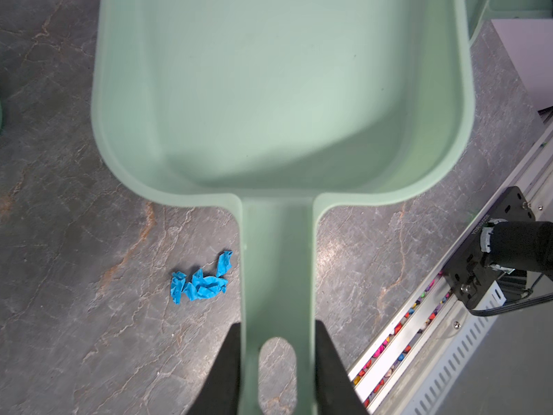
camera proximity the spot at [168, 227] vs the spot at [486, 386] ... spot at [168, 227]
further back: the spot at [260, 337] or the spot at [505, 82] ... spot at [505, 82]
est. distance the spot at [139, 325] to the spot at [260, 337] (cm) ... 20.3
